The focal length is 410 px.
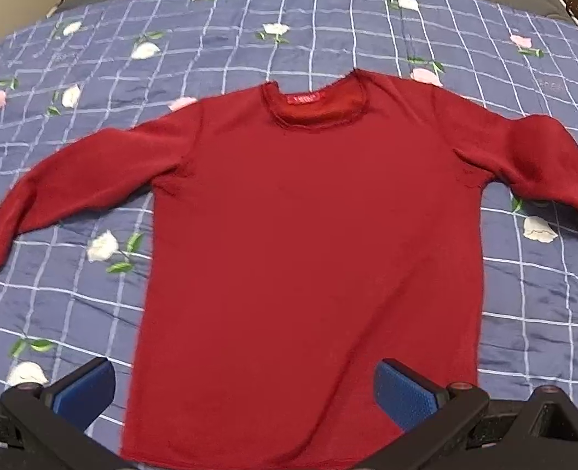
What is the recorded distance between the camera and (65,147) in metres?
0.559

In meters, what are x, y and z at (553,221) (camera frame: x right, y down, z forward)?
(0.359, -0.025, 0.466)

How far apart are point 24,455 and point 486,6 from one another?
97.3 cm

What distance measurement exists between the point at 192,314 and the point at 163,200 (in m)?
0.168

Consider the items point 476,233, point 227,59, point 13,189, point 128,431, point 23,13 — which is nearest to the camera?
point 128,431

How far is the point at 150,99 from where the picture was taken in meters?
0.635

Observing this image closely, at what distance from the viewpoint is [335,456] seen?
0.350 metres

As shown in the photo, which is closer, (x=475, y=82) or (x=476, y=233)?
(x=476, y=233)

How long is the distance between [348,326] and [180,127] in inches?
15.10

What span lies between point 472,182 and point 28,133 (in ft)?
2.490

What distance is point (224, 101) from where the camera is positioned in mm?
600

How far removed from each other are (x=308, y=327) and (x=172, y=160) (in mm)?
297

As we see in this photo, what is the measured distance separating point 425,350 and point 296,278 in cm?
16.1

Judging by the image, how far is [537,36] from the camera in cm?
65.4

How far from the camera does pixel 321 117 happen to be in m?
0.569

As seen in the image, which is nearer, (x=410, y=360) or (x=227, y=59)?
(x=410, y=360)

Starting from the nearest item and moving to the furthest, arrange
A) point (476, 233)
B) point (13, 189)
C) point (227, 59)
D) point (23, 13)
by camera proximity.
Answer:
point (476, 233)
point (13, 189)
point (227, 59)
point (23, 13)

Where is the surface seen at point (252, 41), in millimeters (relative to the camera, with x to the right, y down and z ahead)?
(-57, -347, 670)

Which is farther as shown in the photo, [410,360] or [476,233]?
[476,233]

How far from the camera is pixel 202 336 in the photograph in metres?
0.424

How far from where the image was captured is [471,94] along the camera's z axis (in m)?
0.570

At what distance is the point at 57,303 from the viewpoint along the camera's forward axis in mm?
465

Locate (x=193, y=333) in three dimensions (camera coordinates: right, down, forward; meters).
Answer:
(-0.104, 0.107, 0.426)
